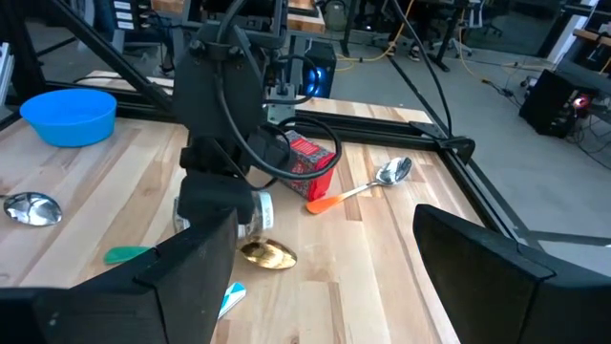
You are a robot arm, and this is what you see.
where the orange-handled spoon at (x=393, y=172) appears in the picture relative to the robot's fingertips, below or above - Above.
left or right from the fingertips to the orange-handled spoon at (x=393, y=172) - Right.
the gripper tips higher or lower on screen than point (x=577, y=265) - Higher.
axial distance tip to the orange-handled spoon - 357 millimetres.
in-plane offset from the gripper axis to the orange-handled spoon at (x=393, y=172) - Right: 128 millimetres and down: 116 millimetres.
